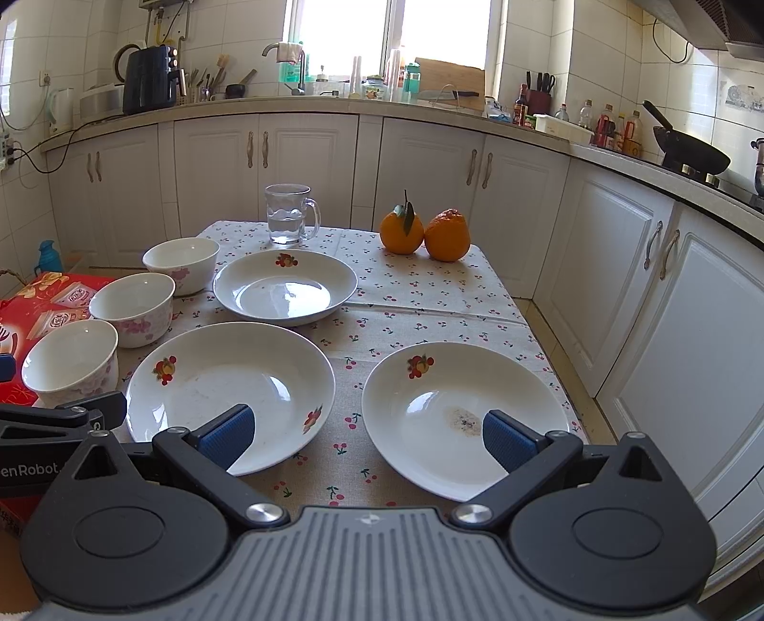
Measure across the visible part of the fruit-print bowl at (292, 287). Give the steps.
Actual size: about 17.7 cm
Edge pixels: (213, 288), (356, 288)
Apparent size = 356 - 213 = 143 px
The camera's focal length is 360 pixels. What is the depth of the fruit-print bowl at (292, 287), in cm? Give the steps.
Distance = focal length * actual size / apparent size = 360 * 17.7 / 143 = 44.6 cm
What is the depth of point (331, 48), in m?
1.365
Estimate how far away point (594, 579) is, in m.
0.035
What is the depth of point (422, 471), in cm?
25.6
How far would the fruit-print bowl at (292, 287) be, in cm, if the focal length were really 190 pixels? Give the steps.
Distance = focal length * actual size / apparent size = 190 * 17.7 / 143 = 23.5 cm
